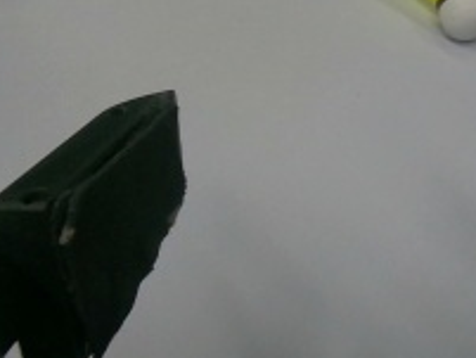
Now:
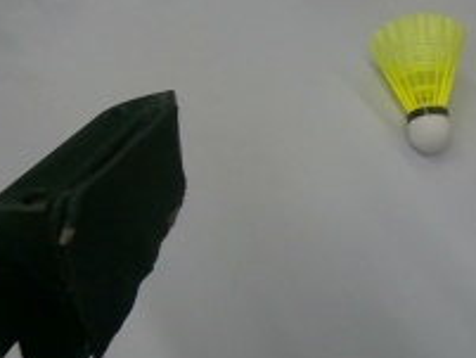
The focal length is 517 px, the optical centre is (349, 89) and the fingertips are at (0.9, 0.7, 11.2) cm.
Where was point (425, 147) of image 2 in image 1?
[461, 34]
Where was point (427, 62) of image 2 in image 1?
out of view
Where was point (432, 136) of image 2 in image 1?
[469, 15]
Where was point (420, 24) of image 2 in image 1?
out of view
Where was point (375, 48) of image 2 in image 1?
out of view
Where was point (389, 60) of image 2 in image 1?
out of view
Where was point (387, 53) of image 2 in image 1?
out of view
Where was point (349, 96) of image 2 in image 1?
out of view
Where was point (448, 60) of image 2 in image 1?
out of view
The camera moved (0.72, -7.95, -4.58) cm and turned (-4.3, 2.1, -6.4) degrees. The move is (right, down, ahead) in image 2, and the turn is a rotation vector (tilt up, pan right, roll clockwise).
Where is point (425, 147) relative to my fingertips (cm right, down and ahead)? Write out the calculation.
Same point in image 1: (461, 34)
Lens distortion: small
Corrected for the turn = (461, 34) rotated by (4.3, -2.1, 6.4) degrees = (450, 7)
Shift in y = 7 - 147 = -140 px
Pixels from centre = 7 - 89 = -82 px
Depth = (focal length × move down - pixels from centre × move ahead) / shift = (517 × (-7.95) - (-82) × (-4.58)) / (-140) = (-4110.15 - 375.56) / (-140) = -4485.71 / (-140) = 32.0 cm
Right of the camera = (x - centre x) × depth / focal length = (425 - 349) × 32.0 / 517 = 4.7 cm
Down from the camera = (y - centre y) × depth / focal length = (147 - 89) × 32.0 / 517 = 3.6 cm
From the fingertips = (right, down, depth) - fingertips = (4.7, 3.6, 32.0) - (0.9, 0.7, 11.2) = (3.8, 2.9, 20.8) cm
Between the fingers? no
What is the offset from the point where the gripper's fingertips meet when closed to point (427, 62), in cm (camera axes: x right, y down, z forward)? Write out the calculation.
Same point in image 1: out of view, so can't triangulate
Depth ≈ 32.0 cm
Right of the camera = (x - centre x) × depth / focal length = (427 - 349) × 32.0 / 517 = 4.8 cm
Down from the camera = (y - centre y) × depth / focal length = (62 - 89) × 32.0 / 517 = -1.7 cm
From the fingertips = (right, down, depth) - fingertips = (4.8, -1.7, 32.0) - (0.9, 0.7, 11.2) = (3.9, -2.4, 20.8) cm
Between the fingers? no
